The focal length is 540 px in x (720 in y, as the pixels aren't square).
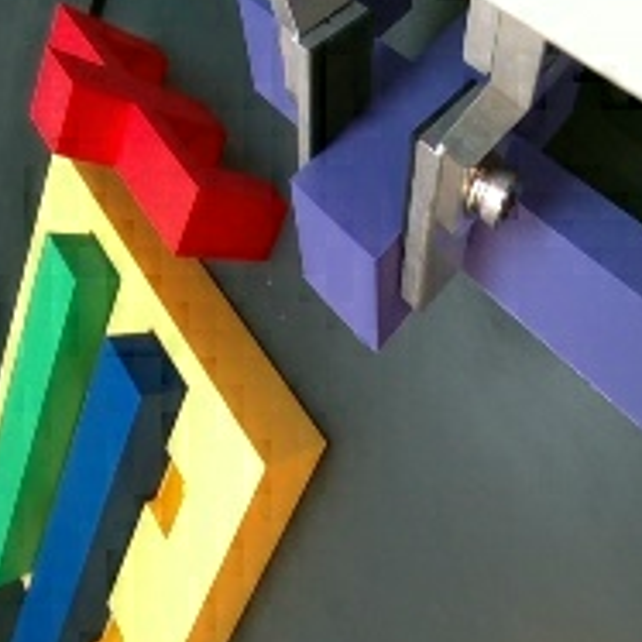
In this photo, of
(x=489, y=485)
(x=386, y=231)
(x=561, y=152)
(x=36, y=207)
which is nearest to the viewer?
(x=386, y=231)

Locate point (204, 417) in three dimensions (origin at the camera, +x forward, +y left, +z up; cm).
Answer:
(28.6, 6.1, -3.8)

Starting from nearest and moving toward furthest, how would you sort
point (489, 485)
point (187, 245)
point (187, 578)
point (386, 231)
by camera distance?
point (386, 231) → point (489, 485) → point (187, 245) → point (187, 578)

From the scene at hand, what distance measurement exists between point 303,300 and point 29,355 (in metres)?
0.174

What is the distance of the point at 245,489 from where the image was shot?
269 millimetres

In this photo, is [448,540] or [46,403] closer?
[448,540]

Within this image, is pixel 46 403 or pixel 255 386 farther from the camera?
pixel 46 403

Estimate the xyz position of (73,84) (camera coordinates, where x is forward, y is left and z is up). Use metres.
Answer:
(0.266, 0.120, 0.086)

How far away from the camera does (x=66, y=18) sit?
327 mm

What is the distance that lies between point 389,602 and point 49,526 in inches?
8.15

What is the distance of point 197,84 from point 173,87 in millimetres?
25

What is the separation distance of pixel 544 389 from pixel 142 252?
232mm

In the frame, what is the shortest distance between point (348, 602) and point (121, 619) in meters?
0.147

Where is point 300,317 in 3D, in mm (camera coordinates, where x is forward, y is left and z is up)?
(314, 12, 1)

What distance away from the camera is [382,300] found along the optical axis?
153 millimetres

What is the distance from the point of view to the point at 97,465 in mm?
296

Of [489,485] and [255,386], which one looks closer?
[489,485]

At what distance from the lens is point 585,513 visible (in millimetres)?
225

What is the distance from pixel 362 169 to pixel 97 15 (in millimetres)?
357

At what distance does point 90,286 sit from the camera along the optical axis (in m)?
0.314

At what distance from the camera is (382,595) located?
0.939 ft

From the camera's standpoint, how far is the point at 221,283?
1.155 ft

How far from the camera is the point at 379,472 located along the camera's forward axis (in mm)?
285
